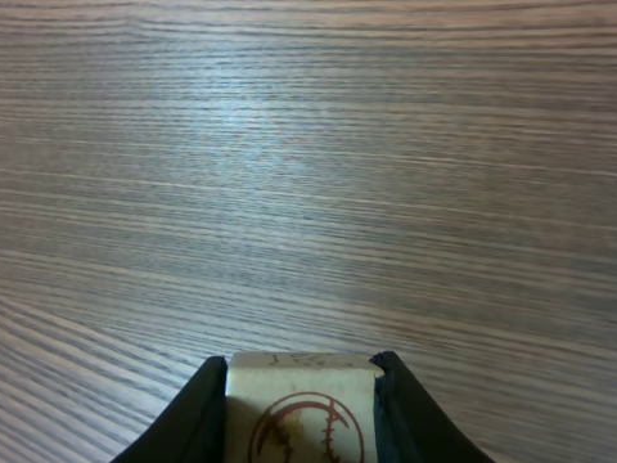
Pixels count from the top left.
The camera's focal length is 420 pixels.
Which is further off, point (x=30, y=179) or point (x=494, y=76)?
point (x=30, y=179)
Say the depth of point (x=121, y=308). (in meters) No need to be exact.
0.17 m
please estimate depth for point (x=262, y=75)
(in meters) No need to be exact.
0.15 m
Depth estimate for point (x=514, y=84), please. (in meters) No need to be exact.
0.12 m
How far away from the viewer does point (x=611, y=172) sit in meters? No need to be exact.
0.12 m
Measure how far point (x=494, y=76) and point (x=30, y=179) are from each other. (in meters) No need to be exact.
0.19 m
Range to point (x=462, y=21) in meters? No need to be exact.
0.13 m
